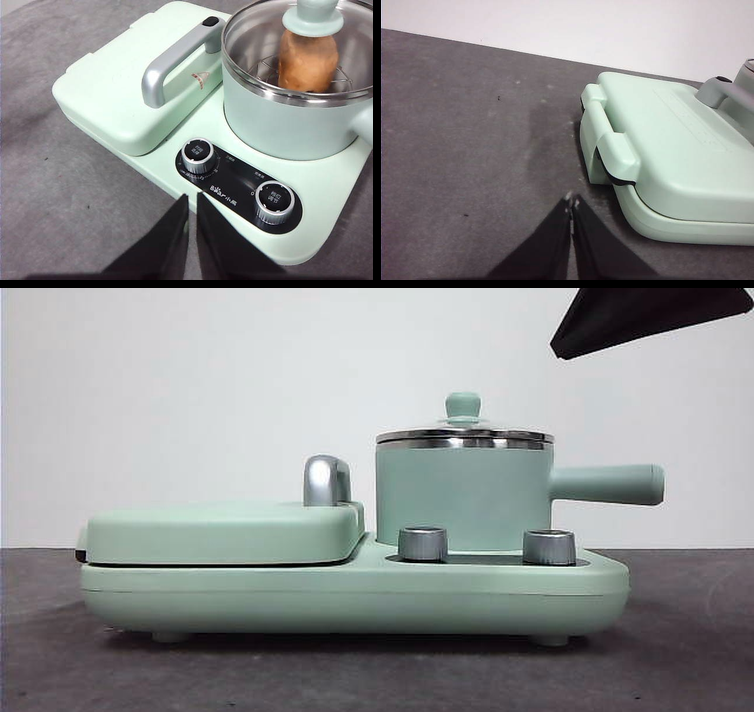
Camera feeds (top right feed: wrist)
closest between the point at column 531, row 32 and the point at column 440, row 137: The point at column 440, row 137
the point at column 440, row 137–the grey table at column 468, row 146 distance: 38 millimetres
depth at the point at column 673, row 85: 405 millimetres
